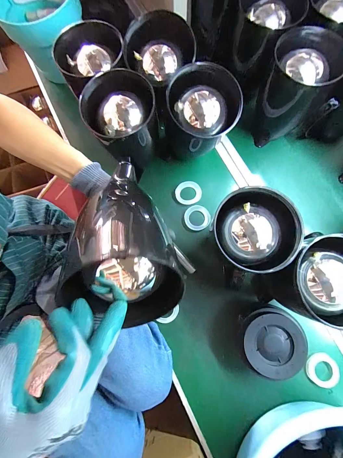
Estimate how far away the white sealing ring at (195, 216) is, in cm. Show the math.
Edge pixels: (183, 219), (210, 218)
Actual span ≈ 6.4 cm
Span in the image = √((210 − 183)² + (219 − 218)²) = 27 px
Focal length ≈ 220 px
Depth = focal length × actual span ÷ span in the image = 220 × 6.4 ÷ 27 = 52.1 cm
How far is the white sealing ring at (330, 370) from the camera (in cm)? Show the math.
Edge pixels: (322, 352), (322, 388)
Actual span ≈ 7.2 cm
Span in the image = 388 − 352 = 36 px
Depth = focal length × actual span ÷ span in the image = 220 × 7.2 ÷ 36 = 44.0 cm
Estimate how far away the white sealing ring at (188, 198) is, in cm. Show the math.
Edge pixels: (174, 192), (202, 192)
Actual span ≈ 6.7 cm
Span in the image = 202 − 174 = 28 px
Depth = focal length × actual span ÷ span in the image = 220 × 6.7 ÷ 28 = 52.6 cm
